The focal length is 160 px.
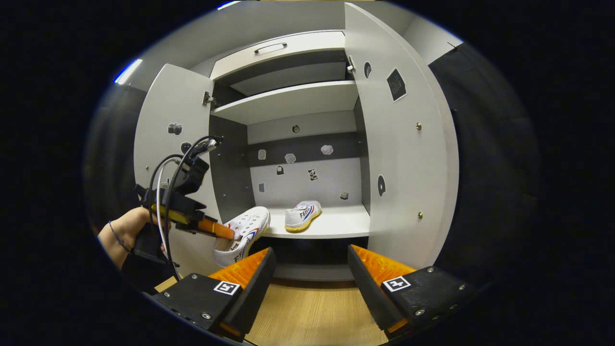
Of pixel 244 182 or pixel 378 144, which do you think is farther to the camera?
pixel 244 182

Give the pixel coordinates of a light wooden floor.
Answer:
(313, 312)

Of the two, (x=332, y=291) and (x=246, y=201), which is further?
(x=246, y=201)

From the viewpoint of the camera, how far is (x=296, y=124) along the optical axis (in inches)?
17.25

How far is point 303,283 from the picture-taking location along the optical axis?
0.343 m

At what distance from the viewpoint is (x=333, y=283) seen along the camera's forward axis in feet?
1.082

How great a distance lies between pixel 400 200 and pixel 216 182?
385mm

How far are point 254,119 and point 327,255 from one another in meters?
0.537

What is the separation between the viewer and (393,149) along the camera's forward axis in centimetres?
13.1

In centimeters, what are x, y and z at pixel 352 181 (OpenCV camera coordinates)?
(12.8, 1.7, 42.7)

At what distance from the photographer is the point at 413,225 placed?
0.094 meters

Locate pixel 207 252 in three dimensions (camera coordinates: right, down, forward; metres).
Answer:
(-0.241, 0.205, 0.266)

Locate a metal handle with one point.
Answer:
(270, 46)

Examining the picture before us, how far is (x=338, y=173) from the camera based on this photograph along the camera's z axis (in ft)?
1.418

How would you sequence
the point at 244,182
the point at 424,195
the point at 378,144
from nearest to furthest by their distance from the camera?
1. the point at 424,195
2. the point at 378,144
3. the point at 244,182

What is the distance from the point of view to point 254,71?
11.68 inches

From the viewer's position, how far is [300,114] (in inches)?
16.71

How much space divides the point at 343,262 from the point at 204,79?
0.685m

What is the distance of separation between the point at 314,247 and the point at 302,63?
631 millimetres
